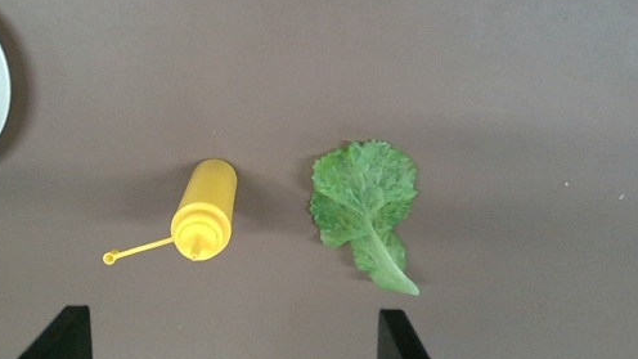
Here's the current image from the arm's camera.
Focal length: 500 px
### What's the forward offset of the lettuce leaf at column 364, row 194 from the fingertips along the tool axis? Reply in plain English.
About 34.2 centimeters, forward only.

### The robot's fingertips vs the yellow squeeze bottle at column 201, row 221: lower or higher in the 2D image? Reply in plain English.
The robot's fingertips are lower in the 2D image.

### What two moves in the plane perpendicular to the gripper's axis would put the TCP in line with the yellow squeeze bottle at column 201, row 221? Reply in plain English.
You'd move 4.0 centimeters left and 2.7 centimeters down.

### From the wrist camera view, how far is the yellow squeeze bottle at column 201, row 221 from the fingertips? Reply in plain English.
The yellow squeeze bottle at column 201, row 221 is 21.7 centimeters away.

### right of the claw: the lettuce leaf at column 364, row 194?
yes

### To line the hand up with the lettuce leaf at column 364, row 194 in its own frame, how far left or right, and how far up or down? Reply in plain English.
You'd move 10.9 centimeters right and 3.7 centimeters down.

